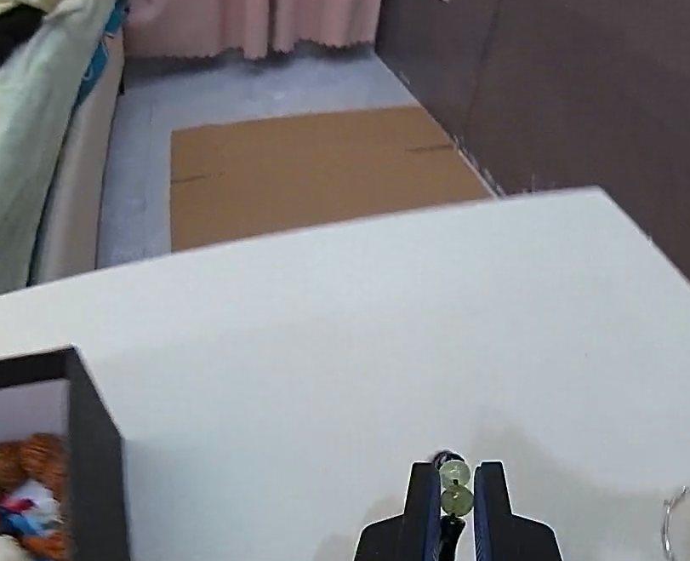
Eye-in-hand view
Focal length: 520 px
Compared with the surface at <270, 85>, is the surface at <430, 243> farther from the camera?
no
Give the depth of the surface at <499, 432> relative to the camera.
20 centimeters
Distance between the surface at <172, 107> and the surface at <395, 104> please
62 centimeters
Is the separation between the surface at <395, 104> and the camera under 250 centimeters?
yes
